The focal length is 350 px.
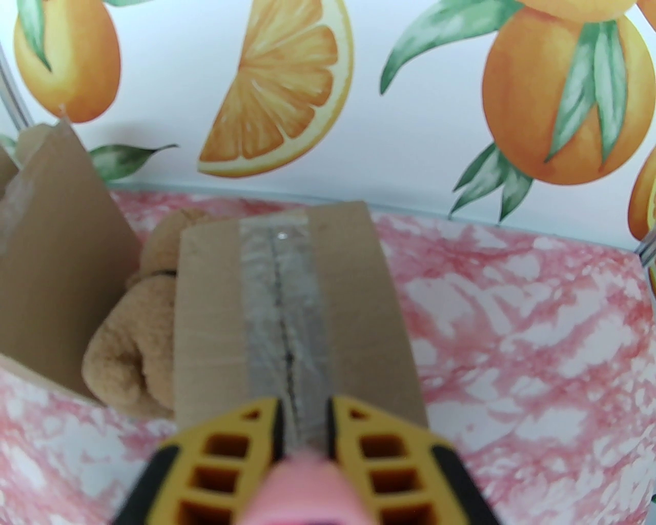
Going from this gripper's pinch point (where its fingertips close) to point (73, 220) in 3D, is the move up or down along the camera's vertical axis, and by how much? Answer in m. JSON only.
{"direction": "up", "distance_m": 0.075}

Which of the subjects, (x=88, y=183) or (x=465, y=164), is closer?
(x=88, y=183)

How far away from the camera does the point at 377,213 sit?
1.473 ft

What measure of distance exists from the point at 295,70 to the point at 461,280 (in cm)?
31.0

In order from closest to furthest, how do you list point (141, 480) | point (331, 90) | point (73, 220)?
point (141, 480)
point (73, 220)
point (331, 90)

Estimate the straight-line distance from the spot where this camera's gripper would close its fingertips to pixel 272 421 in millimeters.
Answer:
21

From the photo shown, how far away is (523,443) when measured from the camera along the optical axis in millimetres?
254

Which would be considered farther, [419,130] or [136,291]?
[419,130]

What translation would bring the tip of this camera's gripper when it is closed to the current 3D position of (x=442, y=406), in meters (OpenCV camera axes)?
(0.135, 0.113, 0.207)

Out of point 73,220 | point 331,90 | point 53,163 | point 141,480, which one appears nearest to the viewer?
point 141,480

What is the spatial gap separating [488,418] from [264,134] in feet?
1.408

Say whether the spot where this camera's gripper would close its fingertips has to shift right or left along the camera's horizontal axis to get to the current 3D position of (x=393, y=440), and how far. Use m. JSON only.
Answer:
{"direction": "right", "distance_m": 0.018}

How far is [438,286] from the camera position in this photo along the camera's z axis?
1.242 feet

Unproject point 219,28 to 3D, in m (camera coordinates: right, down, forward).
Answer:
(-0.097, -0.240, 0.307)

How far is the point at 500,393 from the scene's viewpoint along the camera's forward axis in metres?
0.294

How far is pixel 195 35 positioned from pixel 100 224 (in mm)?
241

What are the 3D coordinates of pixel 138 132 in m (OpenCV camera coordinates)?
(-0.259, -0.174, 0.454)

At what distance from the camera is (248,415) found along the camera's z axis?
0.077 m

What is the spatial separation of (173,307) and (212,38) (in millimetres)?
290

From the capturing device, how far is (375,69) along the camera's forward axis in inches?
12.57

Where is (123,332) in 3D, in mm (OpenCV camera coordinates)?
(-153, 72, 246)

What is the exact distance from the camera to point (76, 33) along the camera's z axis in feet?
1.012

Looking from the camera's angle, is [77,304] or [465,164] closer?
[77,304]

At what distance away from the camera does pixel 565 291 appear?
1.160 feet

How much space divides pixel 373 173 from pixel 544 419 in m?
0.380

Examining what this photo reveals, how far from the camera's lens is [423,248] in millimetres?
412

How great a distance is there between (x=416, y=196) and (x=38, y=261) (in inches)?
18.09
